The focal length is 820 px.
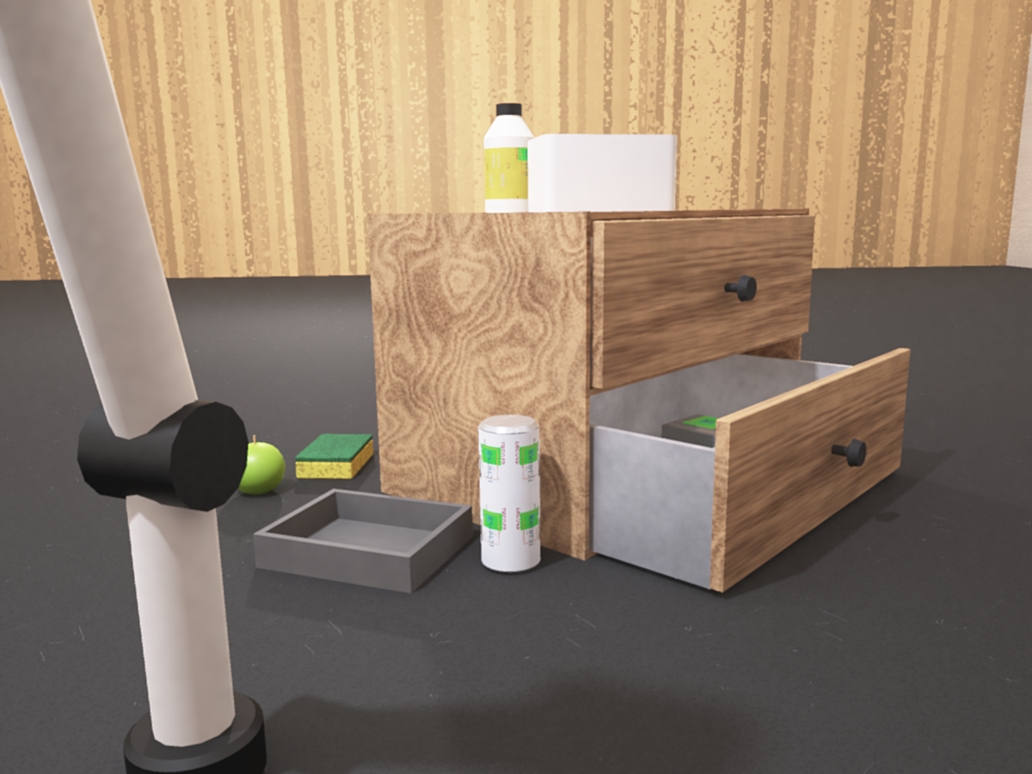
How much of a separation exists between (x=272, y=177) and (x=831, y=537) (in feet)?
12.92

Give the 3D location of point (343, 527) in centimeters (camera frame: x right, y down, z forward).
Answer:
(-17.4, 14.2, 83.1)

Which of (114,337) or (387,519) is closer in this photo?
(114,337)

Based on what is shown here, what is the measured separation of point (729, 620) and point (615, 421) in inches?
17.09

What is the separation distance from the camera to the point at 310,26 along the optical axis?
13.314 ft

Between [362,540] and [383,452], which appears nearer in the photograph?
[362,540]

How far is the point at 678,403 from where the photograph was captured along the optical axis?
1162 mm

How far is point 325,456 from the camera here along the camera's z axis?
3.252 feet

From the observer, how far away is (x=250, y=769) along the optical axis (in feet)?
1.48

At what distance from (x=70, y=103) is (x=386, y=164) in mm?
4021

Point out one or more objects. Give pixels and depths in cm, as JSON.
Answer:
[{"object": "tray", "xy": [369, 531], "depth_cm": 82.1}, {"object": "can", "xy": [510, 493], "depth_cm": 70.5}]

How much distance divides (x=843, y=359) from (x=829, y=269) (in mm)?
2743

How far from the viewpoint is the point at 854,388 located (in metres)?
0.83

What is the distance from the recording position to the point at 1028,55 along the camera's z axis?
4178 mm

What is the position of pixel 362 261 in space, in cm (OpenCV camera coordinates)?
(-80.4, -65.5, 430.3)

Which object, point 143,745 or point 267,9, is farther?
point 267,9

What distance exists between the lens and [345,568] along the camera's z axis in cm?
71.1

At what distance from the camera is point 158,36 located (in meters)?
4.05
